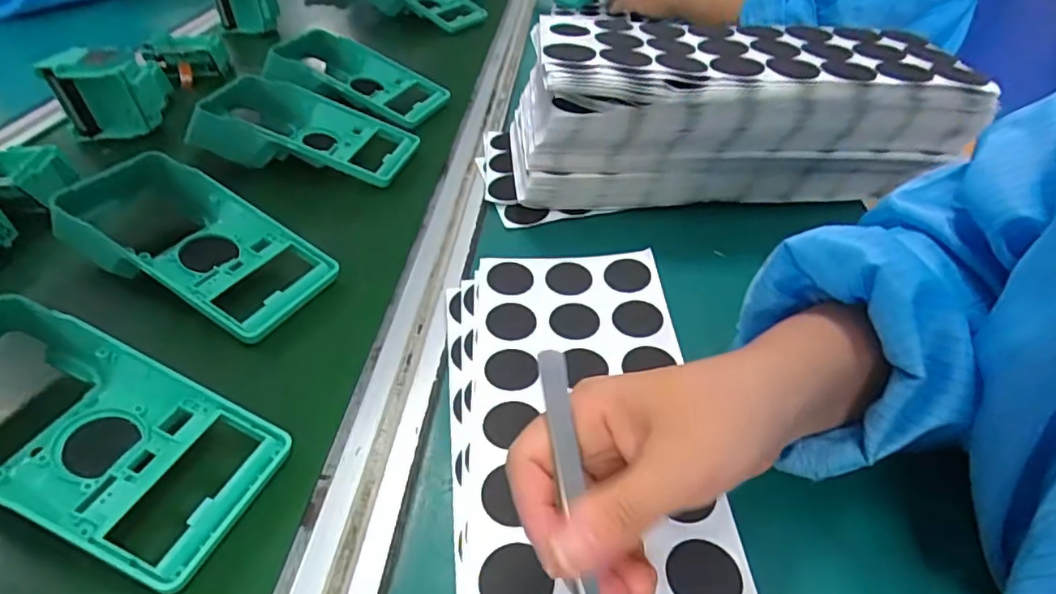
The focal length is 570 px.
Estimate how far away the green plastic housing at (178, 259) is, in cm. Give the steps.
Endpoints: (74, 182), (308, 302)
Physical size ≈ 17.4 cm
Size in the image = sqrt((308 - 74)^2 + (302 - 182)^2) = 263 px
Depth = focal length * physical size / size in the image = 570 * 17.4 / 263 = 37.7 cm
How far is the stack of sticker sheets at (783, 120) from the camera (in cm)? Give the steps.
Endpoints: (518, 105), (999, 105)
Physical size ≈ 36.9 cm
Size in the image = 999 - 518 = 481 px
Depth = focal length * physical size / size in the image = 570 * 36.9 / 481 = 43.7 cm
